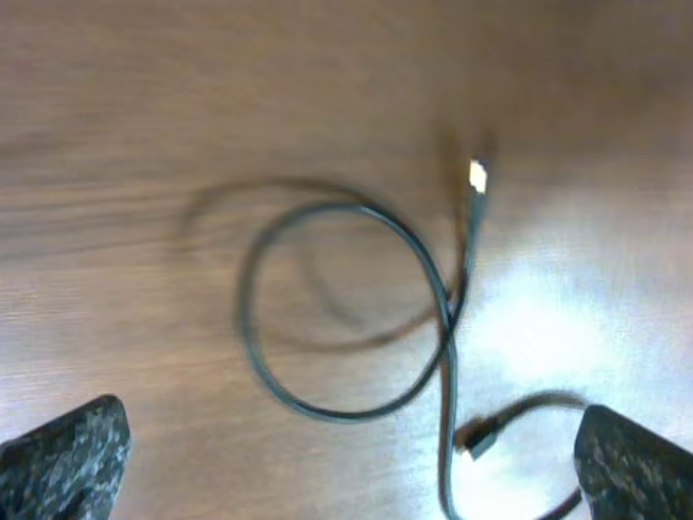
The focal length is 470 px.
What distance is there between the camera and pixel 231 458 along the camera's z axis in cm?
26.9

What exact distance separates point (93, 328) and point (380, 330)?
0.488 ft

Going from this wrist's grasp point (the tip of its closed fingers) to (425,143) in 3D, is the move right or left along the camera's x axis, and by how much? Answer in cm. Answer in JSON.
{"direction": "right", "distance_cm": 4.0}

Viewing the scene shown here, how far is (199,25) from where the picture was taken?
20.9cm

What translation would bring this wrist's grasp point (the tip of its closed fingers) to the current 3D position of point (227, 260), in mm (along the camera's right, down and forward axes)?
(-62, -34, 144)

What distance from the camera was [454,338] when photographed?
28.4cm

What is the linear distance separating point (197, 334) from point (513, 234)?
187mm

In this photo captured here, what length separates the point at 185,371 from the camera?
0.817ft

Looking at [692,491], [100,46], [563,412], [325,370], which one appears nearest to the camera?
[692,491]

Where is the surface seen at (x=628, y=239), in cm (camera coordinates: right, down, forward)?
(18.4, -1.4, 29.7)

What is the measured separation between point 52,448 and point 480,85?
24.2cm

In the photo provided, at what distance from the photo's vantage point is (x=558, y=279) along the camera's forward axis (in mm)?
292

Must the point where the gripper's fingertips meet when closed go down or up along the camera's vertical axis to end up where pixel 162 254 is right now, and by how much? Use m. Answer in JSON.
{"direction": "up", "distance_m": 0.036}

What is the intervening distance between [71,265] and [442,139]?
0.194 m

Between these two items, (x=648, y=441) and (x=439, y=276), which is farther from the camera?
(x=439, y=276)

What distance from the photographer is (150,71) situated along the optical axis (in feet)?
0.685

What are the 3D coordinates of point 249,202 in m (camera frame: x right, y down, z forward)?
(-0.048, -0.028, 0.234)

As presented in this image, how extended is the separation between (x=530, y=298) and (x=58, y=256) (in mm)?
260

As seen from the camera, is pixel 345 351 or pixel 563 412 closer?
pixel 345 351

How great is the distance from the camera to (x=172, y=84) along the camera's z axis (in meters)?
0.212

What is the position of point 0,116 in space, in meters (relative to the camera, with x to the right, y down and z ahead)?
(-0.145, -0.060, 0.200)

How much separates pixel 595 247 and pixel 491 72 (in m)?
0.131

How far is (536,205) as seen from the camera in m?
0.274

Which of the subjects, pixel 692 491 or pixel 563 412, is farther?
pixel 563 412

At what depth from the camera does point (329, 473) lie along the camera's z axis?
0.946 feet

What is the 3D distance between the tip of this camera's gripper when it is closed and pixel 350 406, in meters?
0.191

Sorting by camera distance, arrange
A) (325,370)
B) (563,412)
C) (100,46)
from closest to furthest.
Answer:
(100,46) → (325,370) → (563,412)
